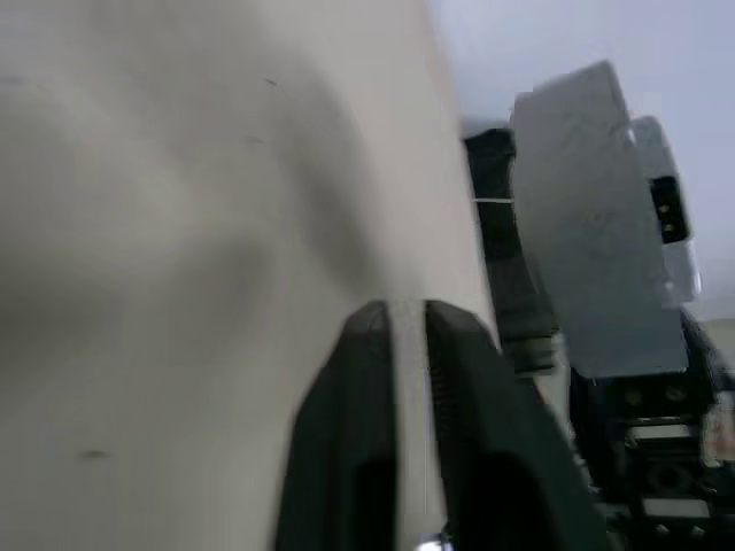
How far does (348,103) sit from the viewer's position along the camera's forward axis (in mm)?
241

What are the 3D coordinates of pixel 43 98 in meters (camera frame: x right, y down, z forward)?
(-0.062, -0.034, 0.086)

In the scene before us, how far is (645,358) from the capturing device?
0.11 m

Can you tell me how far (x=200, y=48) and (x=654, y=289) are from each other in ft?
0.46

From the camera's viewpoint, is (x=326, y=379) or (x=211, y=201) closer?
(x=326, y=379)

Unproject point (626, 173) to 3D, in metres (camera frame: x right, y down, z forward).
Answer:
(0.059, -0.023, 0.102)

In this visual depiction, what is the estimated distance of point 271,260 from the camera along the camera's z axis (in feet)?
0.47

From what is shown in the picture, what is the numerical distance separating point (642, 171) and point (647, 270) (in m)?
0.02

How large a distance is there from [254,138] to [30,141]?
0.254 ft

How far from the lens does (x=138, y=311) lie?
0.312 ft

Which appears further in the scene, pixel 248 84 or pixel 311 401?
pixel 248 84

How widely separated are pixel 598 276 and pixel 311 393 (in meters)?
0.07

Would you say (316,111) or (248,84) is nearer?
(248,84)

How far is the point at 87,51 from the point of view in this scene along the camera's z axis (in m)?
0.10

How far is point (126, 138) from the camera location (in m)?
0.10

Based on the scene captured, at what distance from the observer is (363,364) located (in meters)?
0.07

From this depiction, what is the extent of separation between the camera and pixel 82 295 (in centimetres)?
8.5

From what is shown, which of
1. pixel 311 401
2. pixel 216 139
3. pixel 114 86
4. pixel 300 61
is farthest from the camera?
pixel 300 61

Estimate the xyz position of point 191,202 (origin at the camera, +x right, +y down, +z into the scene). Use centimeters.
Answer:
(-4.5, -1.9, 11.7)

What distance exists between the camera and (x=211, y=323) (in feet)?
0.38

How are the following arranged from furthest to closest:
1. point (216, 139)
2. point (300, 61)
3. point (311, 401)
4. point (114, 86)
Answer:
1. point (300, 61)
2. point (216, 139)
3. point (114, 86)
4. point (311, 401)

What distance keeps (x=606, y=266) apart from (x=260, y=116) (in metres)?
0.12

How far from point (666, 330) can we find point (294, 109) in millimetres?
150
